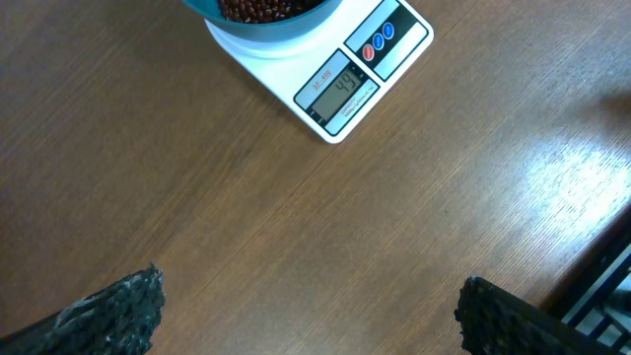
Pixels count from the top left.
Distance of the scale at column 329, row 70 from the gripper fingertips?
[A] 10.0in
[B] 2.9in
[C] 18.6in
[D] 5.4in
[A] 10.0in
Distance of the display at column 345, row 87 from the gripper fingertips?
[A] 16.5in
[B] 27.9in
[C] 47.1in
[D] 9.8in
[D] 9.8in
